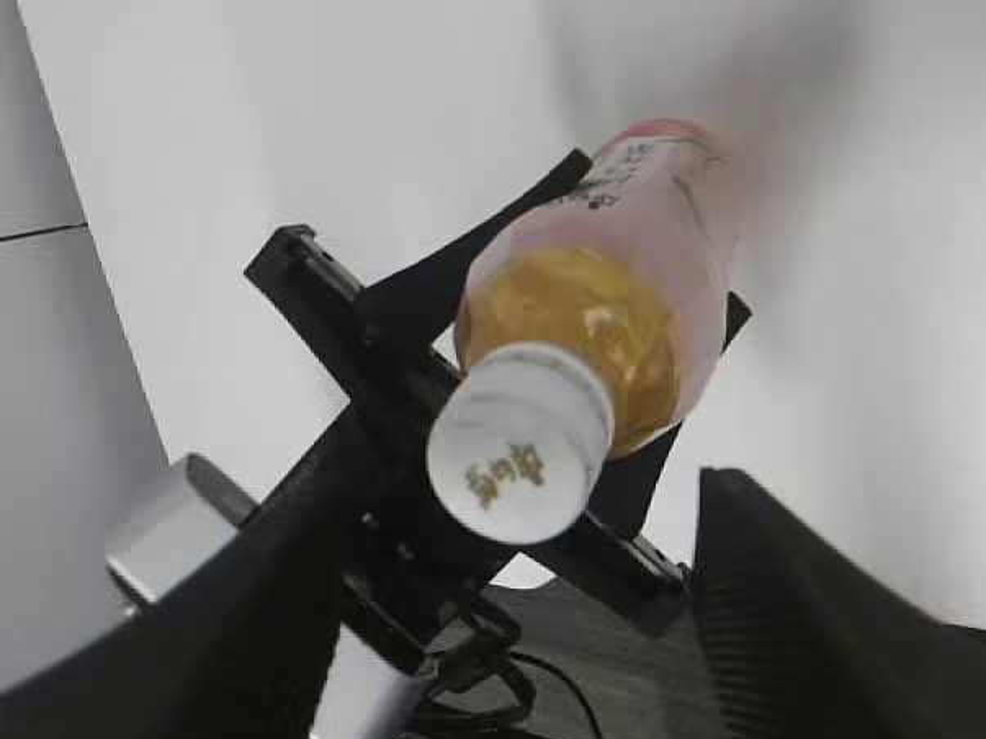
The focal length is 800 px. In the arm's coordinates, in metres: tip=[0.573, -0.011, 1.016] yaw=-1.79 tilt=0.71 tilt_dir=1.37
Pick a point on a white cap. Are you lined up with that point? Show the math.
White cap: at (520, 437)
Where the gripper would land if lowered vertically: (944, 217)
Offset right in the picture ≈ -0.021 m
Offset up in the picture ≈ -0.003 m
Picture right, in the arm's axes = (cos(yaw), sin(yaw)) = (cos(-1.79), sin(-1.79)) = (-0.217, -0.976)
Picture up, in the arm's axes = (-sin(yaw), cos(yaw)) = (0.976, -0.217)
Move = offset right × picture right + offset up × picture up = -0.021 × (-0.217, -0.976) + (-0.003) × (0.976, -0.217) = (0.002, 0.021) m
New position = tip + move = (0.573, -0.011) + (0.002, 0.021) = (0.575, 0.010) m
Length of the move = √(0.002² + 0.021²) = 0.021 m
Lined up (within 0.02 m)? 0.021 ≥ 0.02, so no
